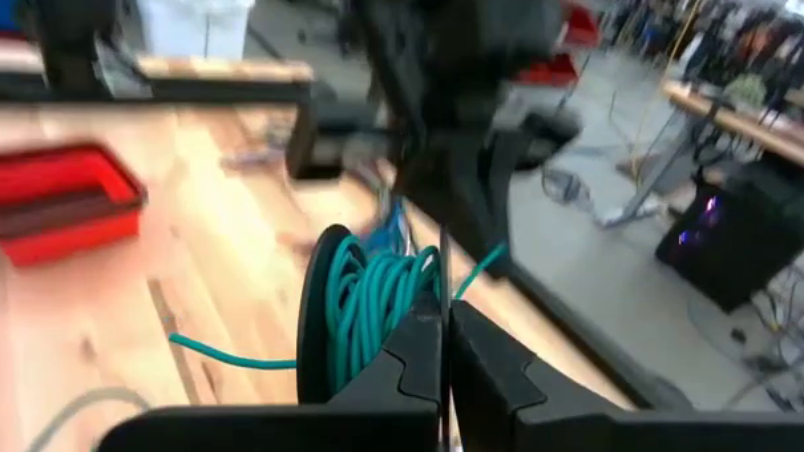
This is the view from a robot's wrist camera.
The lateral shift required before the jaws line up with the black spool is three centimetres to the left.
